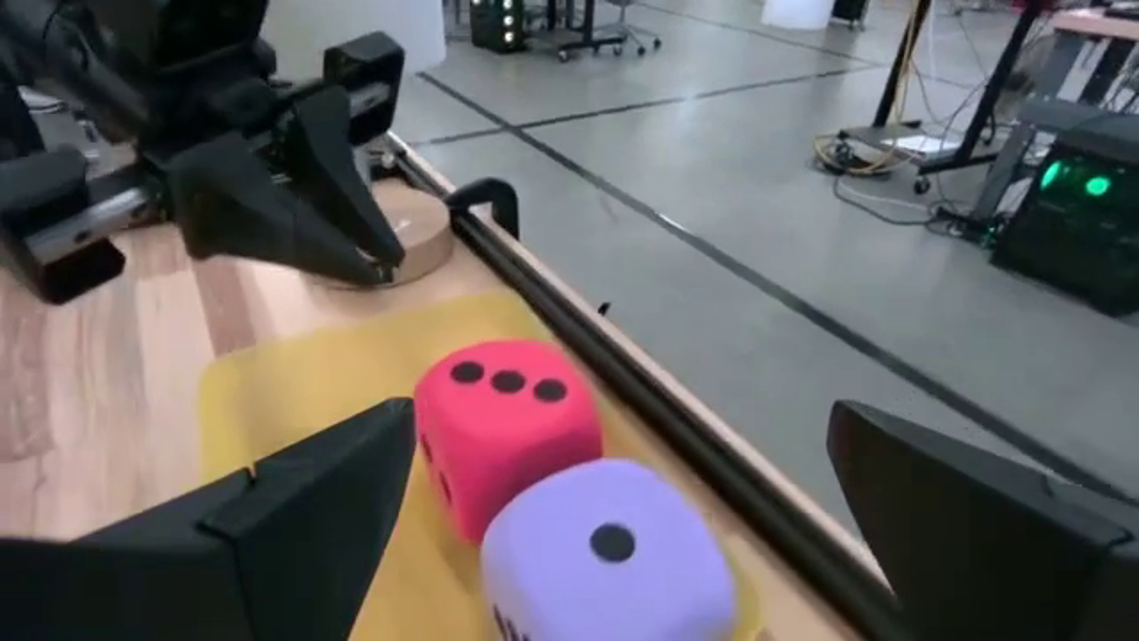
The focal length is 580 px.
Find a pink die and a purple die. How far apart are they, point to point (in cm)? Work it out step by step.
Pink die: pixel (508, 424), depth ≈ 26.5 cm
Purple die: pixel (607, 570), depth ≈ 21.3 cm
Difference across the image ≈ 6.1 cm
Depth difference = 26.5 − 21.3 = 5.2 cm
Straight-line distance = √(difference across the image² + depth difference²) = √(6.1² + 5.2²) = 8.0 cm
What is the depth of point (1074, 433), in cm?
158.3
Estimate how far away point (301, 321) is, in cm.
45.7
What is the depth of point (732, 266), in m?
2.19
